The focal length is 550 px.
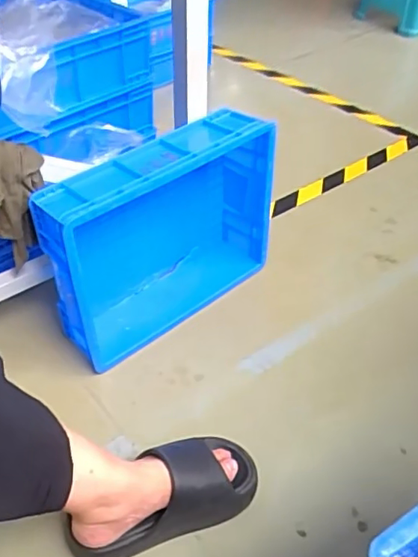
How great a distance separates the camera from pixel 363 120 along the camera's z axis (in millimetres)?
1507

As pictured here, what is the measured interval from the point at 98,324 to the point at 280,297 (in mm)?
342

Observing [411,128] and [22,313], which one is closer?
[22,313]

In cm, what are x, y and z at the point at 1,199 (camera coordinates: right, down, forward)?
(-29.1, -11.1, 74.2)

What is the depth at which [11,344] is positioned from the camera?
0.901 metres

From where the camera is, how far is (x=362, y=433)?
83.2 cm

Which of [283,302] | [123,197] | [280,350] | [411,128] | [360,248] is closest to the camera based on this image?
[123,197]

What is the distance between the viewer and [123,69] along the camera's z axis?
0.949m

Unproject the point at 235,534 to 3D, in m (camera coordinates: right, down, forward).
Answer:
(0.034, 0.335, 0.712)

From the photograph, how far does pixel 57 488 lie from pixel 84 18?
810mm

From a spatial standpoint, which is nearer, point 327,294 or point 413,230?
point 327,294

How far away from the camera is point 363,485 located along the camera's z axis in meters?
0.768

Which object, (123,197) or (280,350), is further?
(280,350)

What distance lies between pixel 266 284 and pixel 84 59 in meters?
0.512

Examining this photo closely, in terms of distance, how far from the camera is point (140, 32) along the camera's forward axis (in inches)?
36.23

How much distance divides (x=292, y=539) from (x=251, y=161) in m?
0.595

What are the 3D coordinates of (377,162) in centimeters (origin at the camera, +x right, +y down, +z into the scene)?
(40.3, -27.8, 138.3)

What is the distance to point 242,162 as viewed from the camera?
0.973 m

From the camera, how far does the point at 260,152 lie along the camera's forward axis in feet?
3.098

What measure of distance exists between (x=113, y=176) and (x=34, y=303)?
0.968ft

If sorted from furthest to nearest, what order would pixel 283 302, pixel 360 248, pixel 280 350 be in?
pixel 360 248
pixel 283 302
pixel 280 350

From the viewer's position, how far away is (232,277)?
3.465 feet

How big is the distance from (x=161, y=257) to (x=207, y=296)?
11.8 cm
